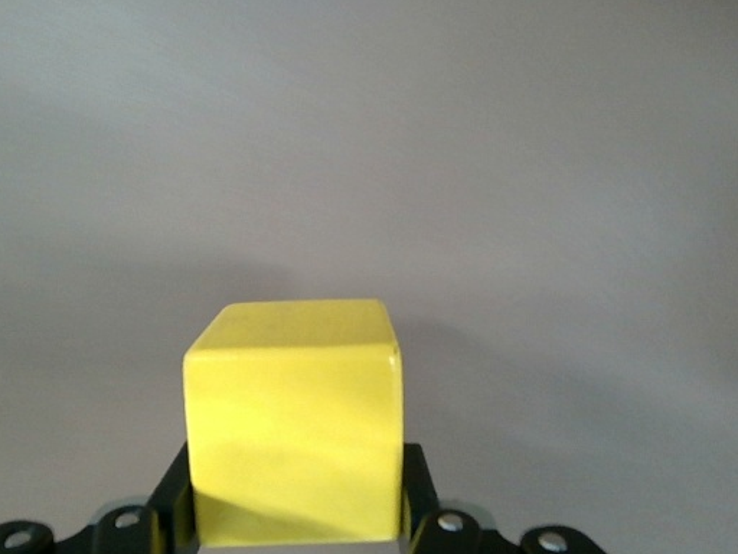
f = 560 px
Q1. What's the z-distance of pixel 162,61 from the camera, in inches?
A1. 8.3

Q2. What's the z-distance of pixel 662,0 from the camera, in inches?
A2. 8.6

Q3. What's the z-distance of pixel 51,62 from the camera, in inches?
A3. 8.2

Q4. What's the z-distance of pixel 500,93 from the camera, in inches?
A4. 8.7

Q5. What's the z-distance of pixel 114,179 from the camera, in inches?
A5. 8.5

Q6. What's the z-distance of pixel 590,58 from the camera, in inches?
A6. 8.7

